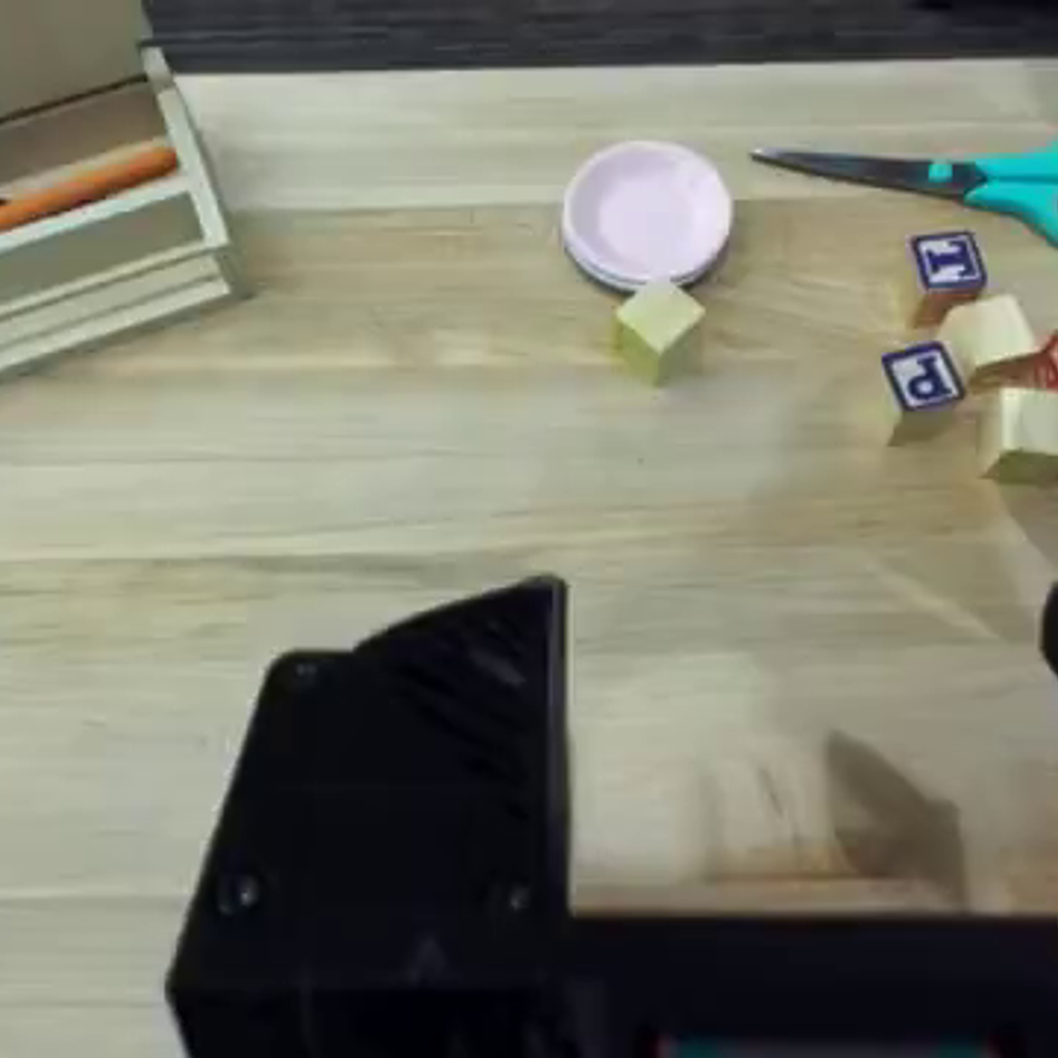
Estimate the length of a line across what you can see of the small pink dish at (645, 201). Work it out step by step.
Actual size ≈ 7.9 cm
Edge pixels: (565, 213), (730, 213)
Apparent size = 730 - 565 = 165 px
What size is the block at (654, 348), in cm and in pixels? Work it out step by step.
Actual size ≈ 4.4 cm
Edge pixels: (650, 383), (663, 284)
Apparent size = sqrt((663 - 650)^2 + (383 - 284)^2) = 100 px
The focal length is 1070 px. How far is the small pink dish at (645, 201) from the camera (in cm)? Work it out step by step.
Depth = focal length * actual size / apparent size = 1070 * 7.9 / 165 = 51.2 cm
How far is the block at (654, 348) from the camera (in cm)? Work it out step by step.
Depth = focal length * actual size / apparent size = 1070 * 4.4 / 100 = 47.1 cm
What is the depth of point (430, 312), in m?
0.513
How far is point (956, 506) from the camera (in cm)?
46.8
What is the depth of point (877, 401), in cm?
48.9
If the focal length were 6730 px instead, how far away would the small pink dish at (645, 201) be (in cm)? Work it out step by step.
Depth = focal length * actual size / apparent size = 6730 * 7.9 / 165 = 322.2 cm
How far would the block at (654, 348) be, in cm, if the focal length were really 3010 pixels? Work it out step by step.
Depth = focal length * actual size / apparent size = 3010 * 4.4 / 100 = 132.4 cm
